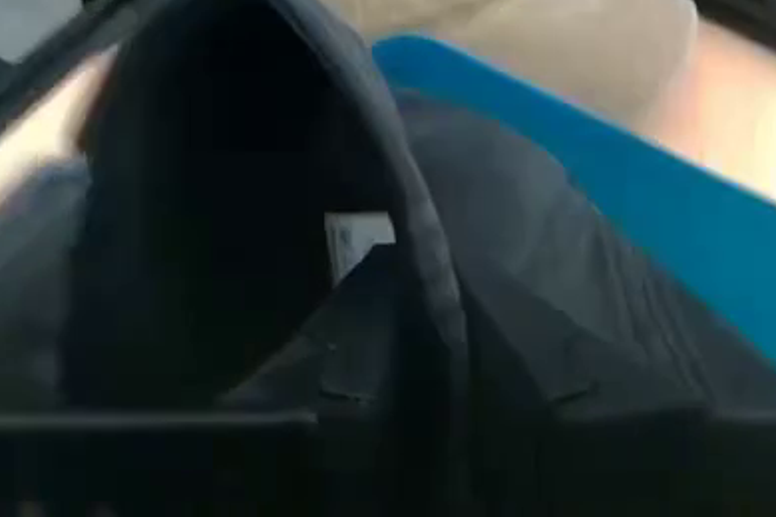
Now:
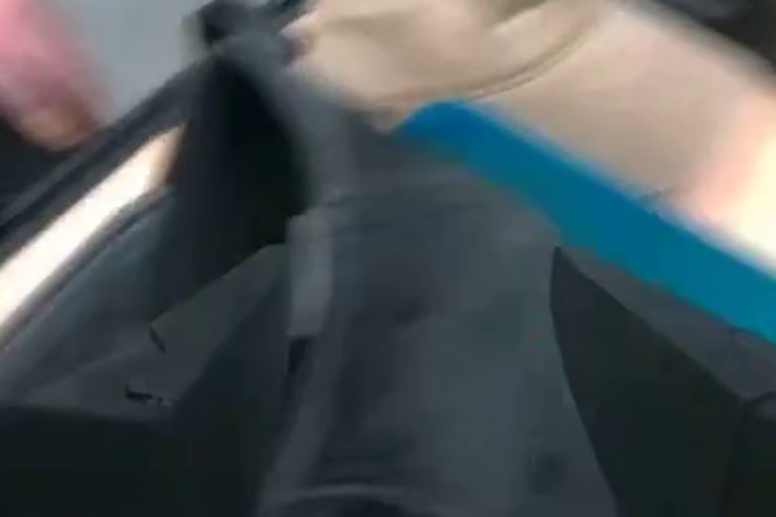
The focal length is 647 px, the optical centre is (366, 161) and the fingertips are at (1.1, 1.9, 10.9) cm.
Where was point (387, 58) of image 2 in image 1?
out of view
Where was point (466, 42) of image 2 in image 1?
out of view
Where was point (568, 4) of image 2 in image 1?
out of view
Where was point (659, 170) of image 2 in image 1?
[625, 105]
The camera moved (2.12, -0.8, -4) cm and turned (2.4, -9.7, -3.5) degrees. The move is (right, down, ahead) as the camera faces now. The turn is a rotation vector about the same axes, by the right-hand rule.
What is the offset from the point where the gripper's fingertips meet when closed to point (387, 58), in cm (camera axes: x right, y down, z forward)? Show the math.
Same point in image 1: out of view, so can't triangulate
Estimated depth ≈ 31.0 cm
Right of the camera = (x − centre x) × depth / focal length = (387 − 366) × 31.0 / 647 = 1.0 cm
Down from the camera = (y − centre y) × depth / focal length = (58 − 161) × 31.0 / 647 = -4.9 cm
From the fingertips = (right, down, depth) − fingertips = (1.0, -4.9, 31.0) − (1.1, 1.9, 10.9) = (-0.1, -6.8, 20.1) cm
Is that point where the fingertips would close? no
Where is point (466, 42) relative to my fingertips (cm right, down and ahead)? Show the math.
Same point in image 1: out of view, so can't triangulate
Estimated depth ≈ 30.0 cm
Right of the camera = (x − centre x) × depth / focal length = (466 − 366) × 30.0 / 647 = 4.6 cm
Down from the camera = (y − centre y) × depth / focal length = (42 − 161) × 30.0 / 647 = -5.5 cm
From the fingertips = (right, down, depth) − fingertips = (4.6, -5.5, 30.0) − (1.1, 1.9, 10.9) = (3.5, -7.4, 19.1) cm
Is that point where the fingertips would close? no
